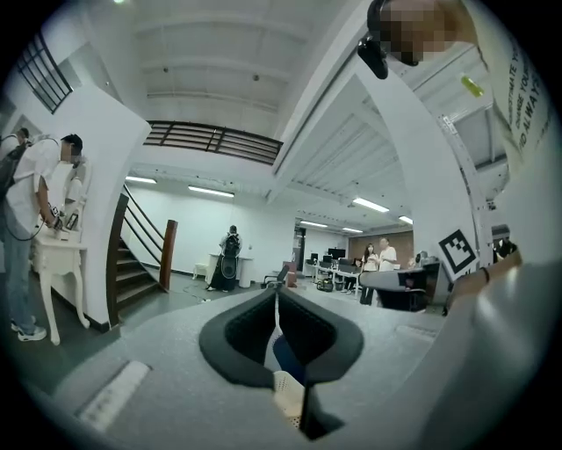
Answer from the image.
Prompt: Depth of pixel (168, 288) from the viewer? Give it in m. Number only.
Response: 1.77

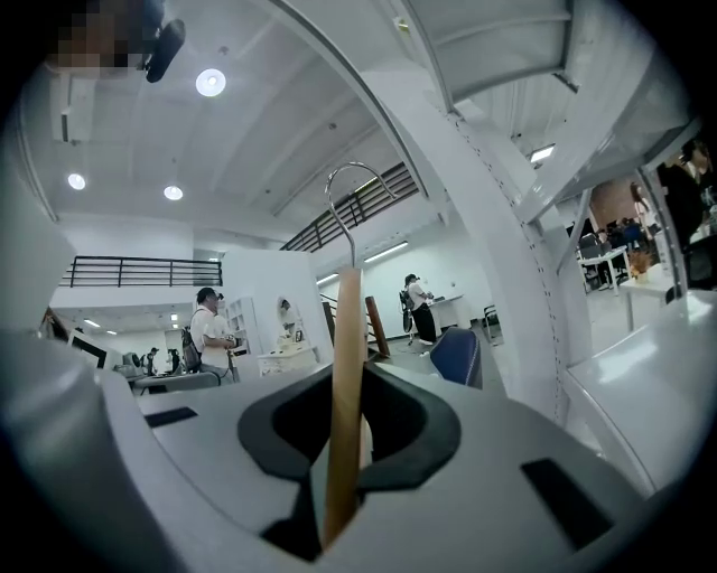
Prompt: Depth of pixel (303, 165) from the viewer? Give it in m. Number only.
Response: 4.65

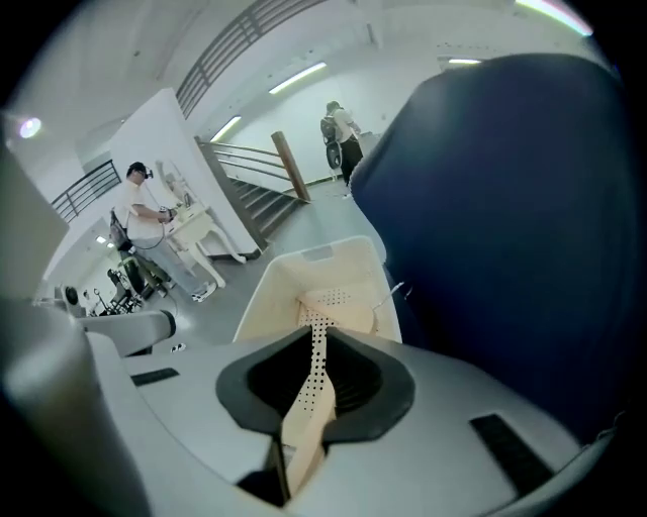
Prompt: Depth of the basket seen at (292, 278) from the viewer? Give it in m. Number only.
Response: 0.40

